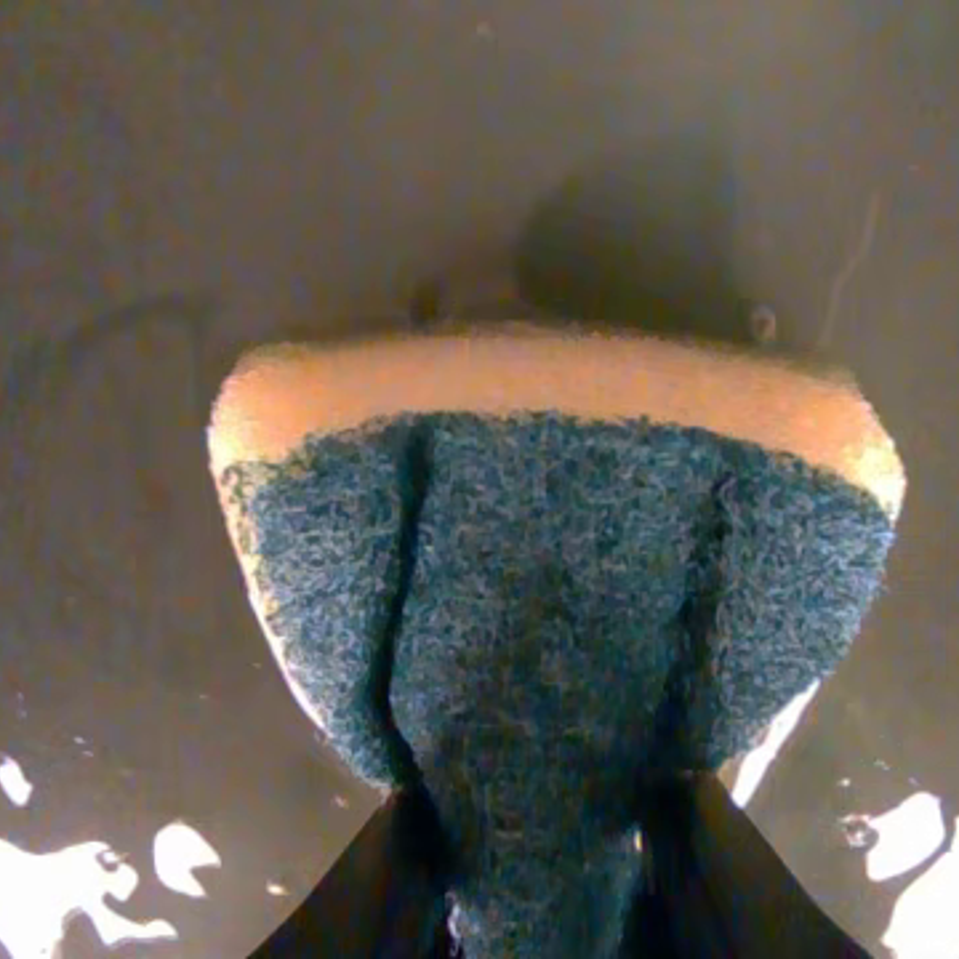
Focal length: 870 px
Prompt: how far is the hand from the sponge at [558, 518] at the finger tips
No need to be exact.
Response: Close to 4 centimeters.

